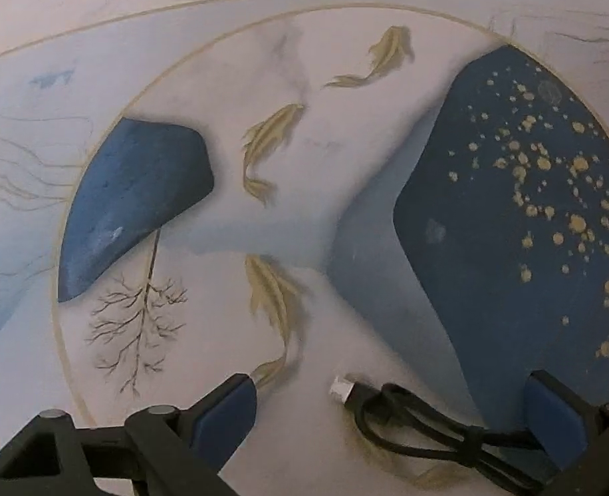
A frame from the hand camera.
The distance from the camera to point (520,56) is 8.1 inches.
Point (120,128) has a depth from the camera of 8.8 inches.
The distance separating point (47,355) and point (189,350) is roughly 2.6 inches.
Looking through the camera, point (560,435) is about 3.9 inches away.
Point (429,157) lies at a distance from point (94,345) of about 5.9 inches.
The estimated depth of point (94,345) from the camera is 7.0 inches.
A straight line from point (560,435) to point (520,56) would be 7.0 inches long.
Relative to the camera, point (47,355) sits at a depth of 7.1 inches.
